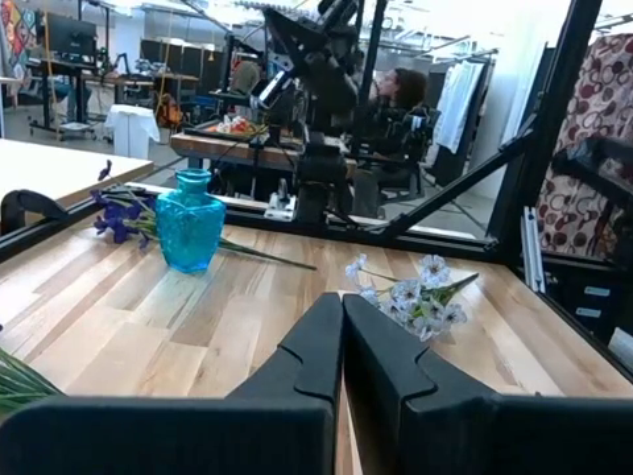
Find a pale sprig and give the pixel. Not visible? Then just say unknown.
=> x=417, y=293
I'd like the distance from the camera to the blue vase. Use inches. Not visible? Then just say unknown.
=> 20.0 inches
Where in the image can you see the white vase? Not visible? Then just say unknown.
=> unknown
